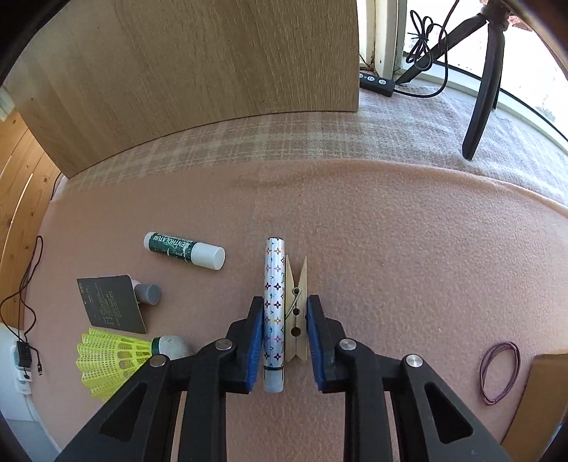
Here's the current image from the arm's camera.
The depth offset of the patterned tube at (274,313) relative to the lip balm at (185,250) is -2.9 centimeters.
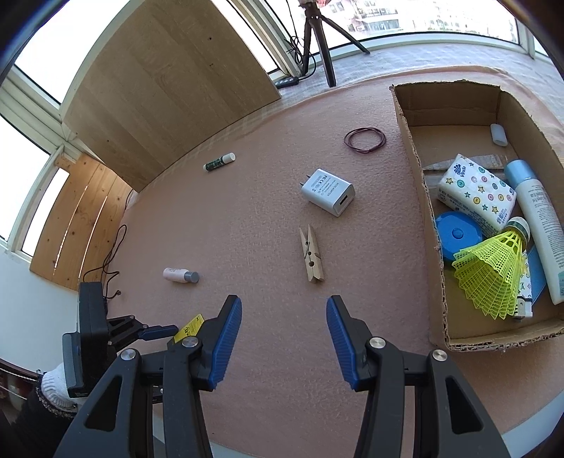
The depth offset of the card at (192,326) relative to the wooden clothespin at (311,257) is 5.2 centimeters.
